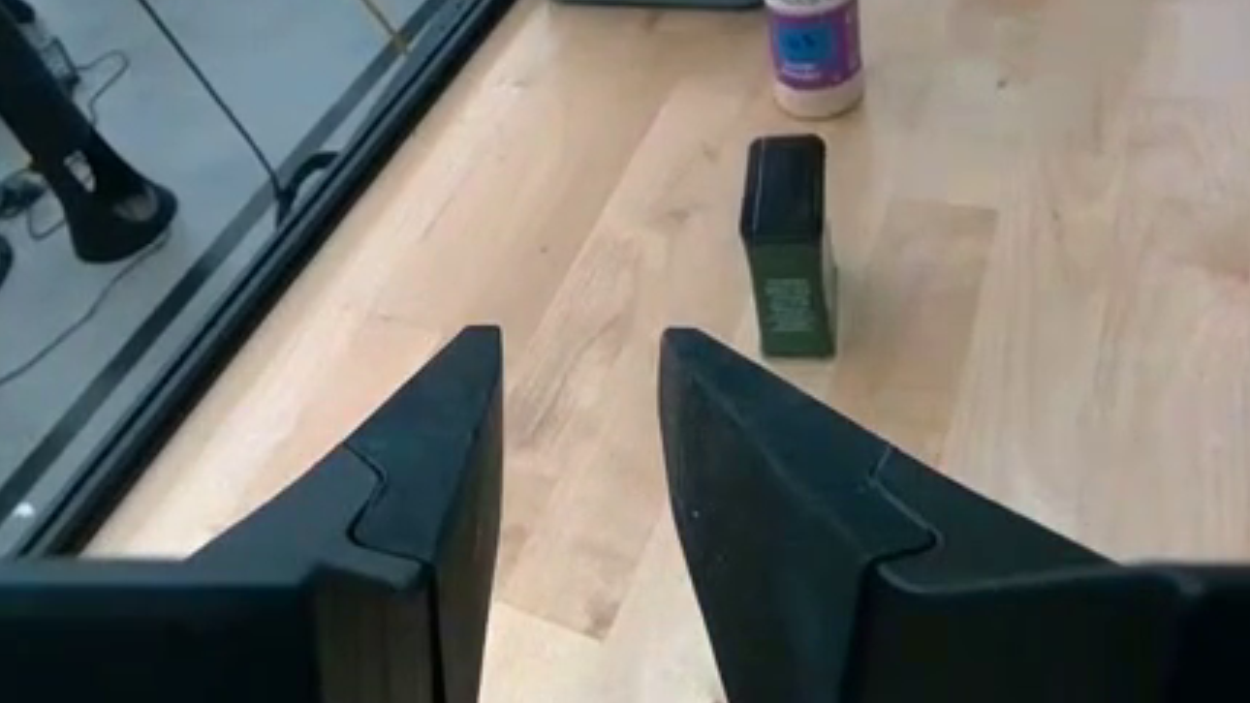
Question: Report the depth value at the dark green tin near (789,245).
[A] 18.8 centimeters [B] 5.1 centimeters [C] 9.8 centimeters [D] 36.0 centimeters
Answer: [D] 36.0 centimeters

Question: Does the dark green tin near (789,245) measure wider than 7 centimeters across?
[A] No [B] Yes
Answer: [A] No

